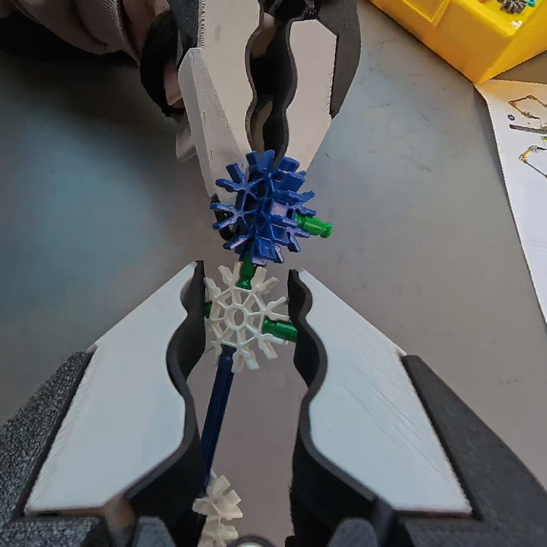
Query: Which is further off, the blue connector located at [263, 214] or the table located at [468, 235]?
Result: the table
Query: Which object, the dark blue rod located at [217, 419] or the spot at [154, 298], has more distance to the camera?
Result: the dark blue rod located at [217, 419]
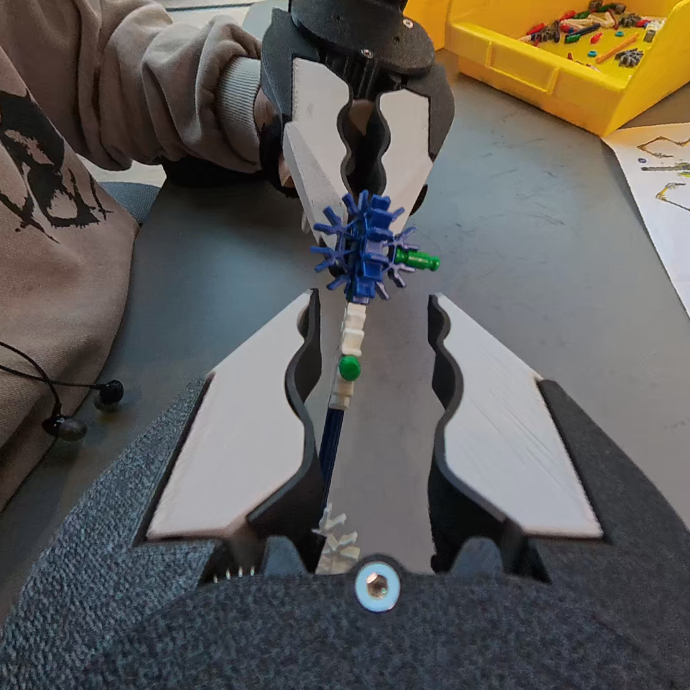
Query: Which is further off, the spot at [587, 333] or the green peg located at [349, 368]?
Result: the spot at [587, 333]
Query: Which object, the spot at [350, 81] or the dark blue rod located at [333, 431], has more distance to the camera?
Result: the spot at [350, 81]
